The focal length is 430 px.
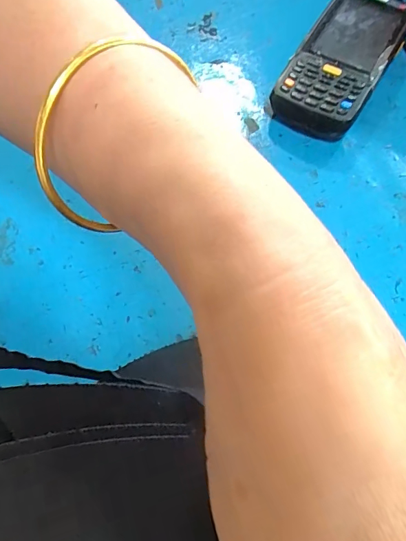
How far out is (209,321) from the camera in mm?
87

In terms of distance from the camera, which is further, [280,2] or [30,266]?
[280,2]

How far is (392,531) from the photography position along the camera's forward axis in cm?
8.0

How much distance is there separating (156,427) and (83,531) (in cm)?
3.7

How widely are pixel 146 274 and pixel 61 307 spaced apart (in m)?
0.058

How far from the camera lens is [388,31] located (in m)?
0.342

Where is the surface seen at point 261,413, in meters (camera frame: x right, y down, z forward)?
(0.011, 0.027, 0.081)

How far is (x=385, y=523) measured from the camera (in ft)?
0.262

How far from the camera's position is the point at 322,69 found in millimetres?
325

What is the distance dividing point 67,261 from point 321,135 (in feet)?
0.696

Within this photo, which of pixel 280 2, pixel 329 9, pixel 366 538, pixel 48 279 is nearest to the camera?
pixel 366 538

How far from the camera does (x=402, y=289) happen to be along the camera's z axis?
277 millimetres

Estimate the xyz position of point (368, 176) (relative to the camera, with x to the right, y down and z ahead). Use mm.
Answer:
(123, -70, 316)

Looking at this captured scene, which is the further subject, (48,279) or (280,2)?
(280,2)

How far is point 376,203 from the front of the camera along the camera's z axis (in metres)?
0.306

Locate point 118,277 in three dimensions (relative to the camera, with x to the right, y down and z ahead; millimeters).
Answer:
(-56, 5, 284)

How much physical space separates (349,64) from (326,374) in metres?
0.322

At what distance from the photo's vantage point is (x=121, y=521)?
0.445 feet

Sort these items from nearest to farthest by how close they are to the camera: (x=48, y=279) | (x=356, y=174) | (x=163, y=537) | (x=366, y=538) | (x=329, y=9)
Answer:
(x=366, y=538) < (x=163, y=537) < (x=48, y=279) < (x=356, y=174) < (x=329, y=9)

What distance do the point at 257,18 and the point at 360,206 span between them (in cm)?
21.6

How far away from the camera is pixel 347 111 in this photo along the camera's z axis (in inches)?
12.11

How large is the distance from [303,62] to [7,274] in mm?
269

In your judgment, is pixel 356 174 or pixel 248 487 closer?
pixel 248 487
